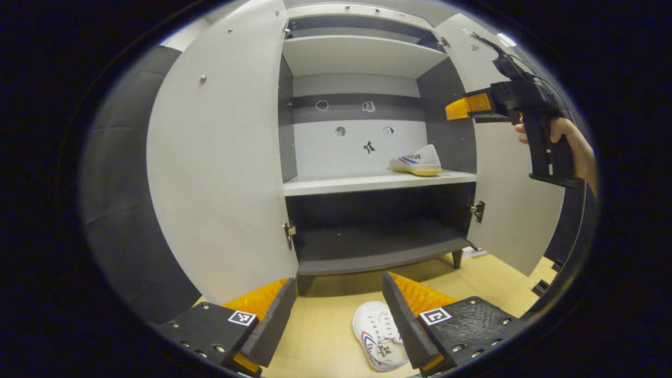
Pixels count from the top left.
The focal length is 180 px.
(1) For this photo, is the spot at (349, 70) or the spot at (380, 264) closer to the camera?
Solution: spot at (380, 264)
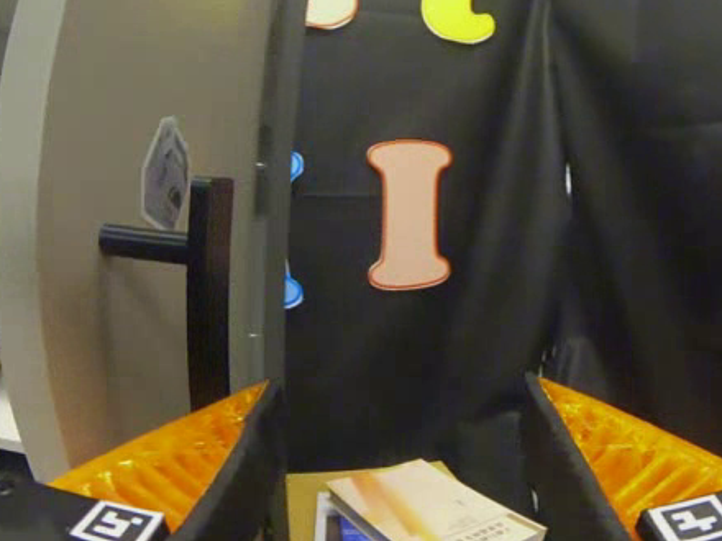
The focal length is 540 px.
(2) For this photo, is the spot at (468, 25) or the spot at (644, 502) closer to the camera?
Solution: spot at (644, 502)
